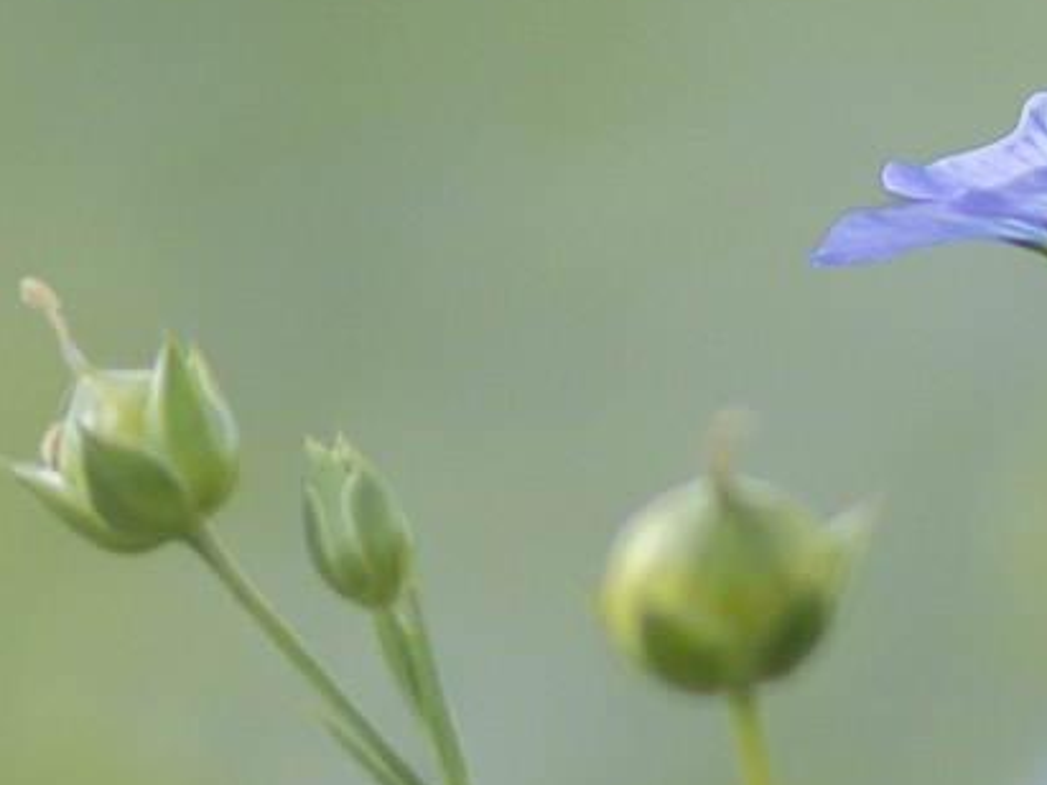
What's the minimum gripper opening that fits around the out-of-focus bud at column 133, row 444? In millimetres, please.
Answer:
7 mm, roughly.
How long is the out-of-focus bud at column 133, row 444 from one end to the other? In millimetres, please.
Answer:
That's around 11 mm.
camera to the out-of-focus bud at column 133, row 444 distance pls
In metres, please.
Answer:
About 0.162 m.
